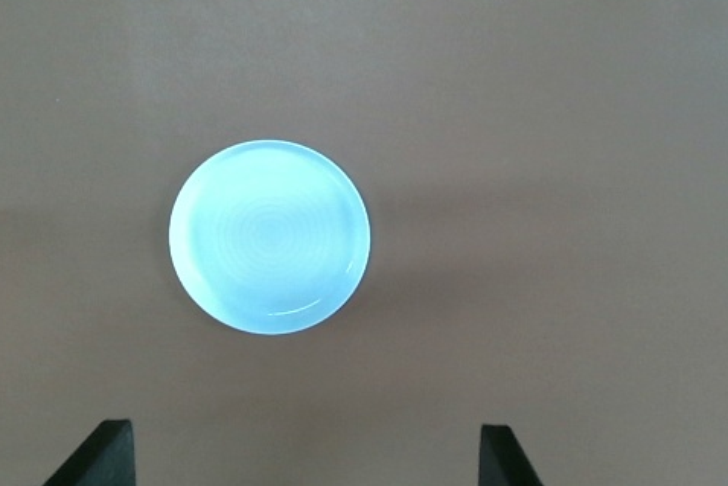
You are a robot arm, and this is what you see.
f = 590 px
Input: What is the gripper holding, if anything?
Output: Nothing
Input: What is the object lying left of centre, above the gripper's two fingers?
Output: A light blue plate
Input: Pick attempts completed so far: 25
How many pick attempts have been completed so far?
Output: 25 pick attempts
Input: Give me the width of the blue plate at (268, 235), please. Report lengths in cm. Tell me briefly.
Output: Maybe 18.7 centimetres.
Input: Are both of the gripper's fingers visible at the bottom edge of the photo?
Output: Yes, both fingers can be seen at the bottom edge.
